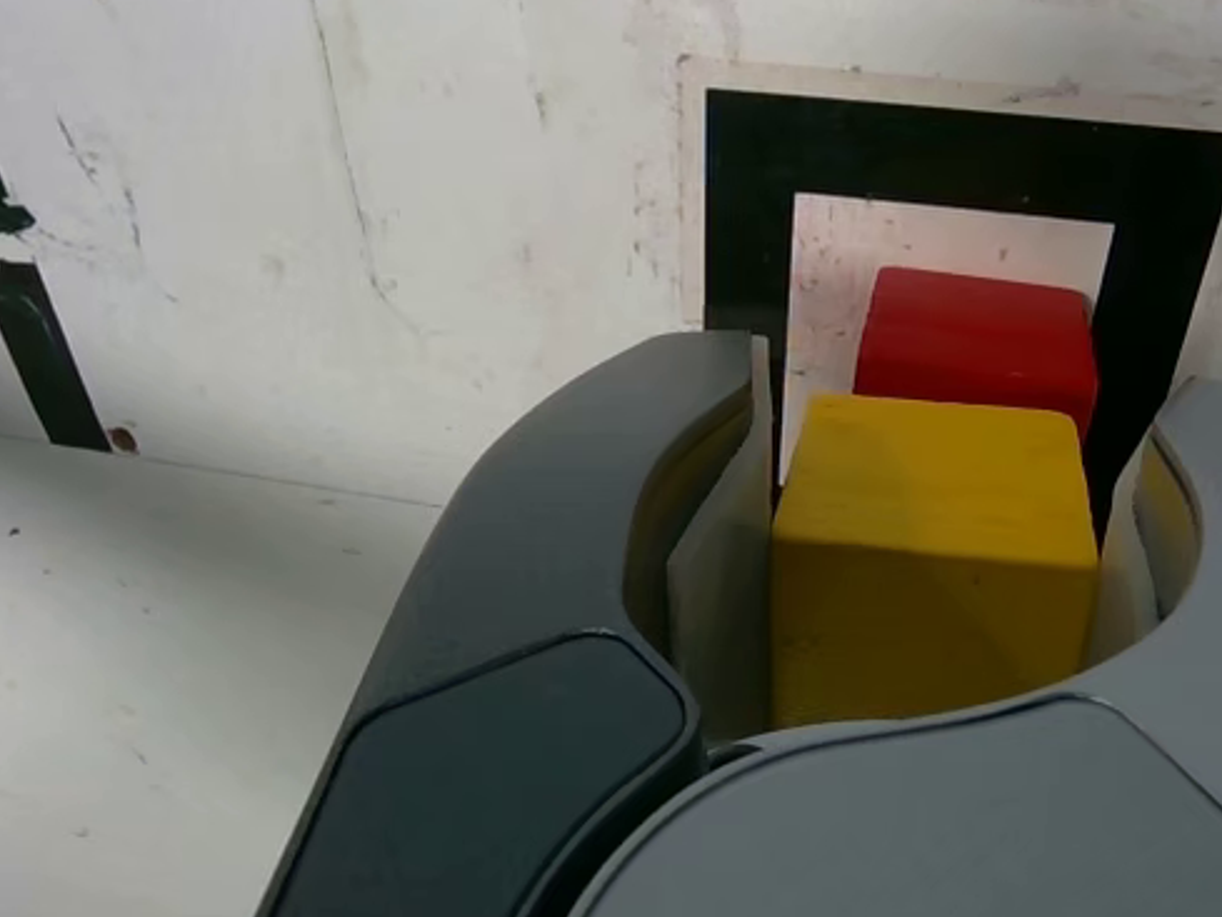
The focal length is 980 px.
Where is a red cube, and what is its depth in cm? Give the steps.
Location: (950, 338)
Opposite edges: (867, 322), (1095, 367)
Span in pixels = sqrt((1095 - 867)^2 + (367 - 322)^2) = 232 px
Physical span: about 3.9 cm
Distance = focal length * physical span / span in pixels = 980 * 3.9 / 232 = 16.5 cm
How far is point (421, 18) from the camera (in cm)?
18.6
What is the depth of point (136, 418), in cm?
25.8
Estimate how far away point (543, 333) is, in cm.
21.9
